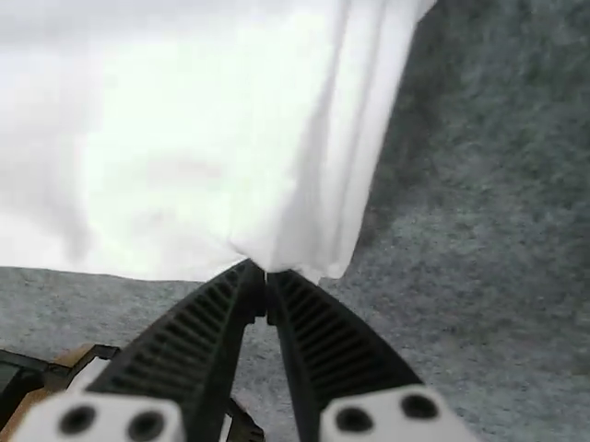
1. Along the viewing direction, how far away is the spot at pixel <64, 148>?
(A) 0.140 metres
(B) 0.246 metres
(A)
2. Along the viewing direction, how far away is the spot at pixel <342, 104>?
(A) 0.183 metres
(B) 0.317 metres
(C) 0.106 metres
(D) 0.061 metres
(C)
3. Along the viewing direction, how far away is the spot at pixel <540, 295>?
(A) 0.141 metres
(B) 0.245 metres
(A)
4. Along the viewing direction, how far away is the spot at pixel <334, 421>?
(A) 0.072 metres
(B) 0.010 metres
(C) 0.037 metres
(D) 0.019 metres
(A)
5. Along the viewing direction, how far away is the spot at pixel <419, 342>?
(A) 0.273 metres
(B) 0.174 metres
(B)
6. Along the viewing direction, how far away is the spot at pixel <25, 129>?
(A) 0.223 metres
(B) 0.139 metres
(B)
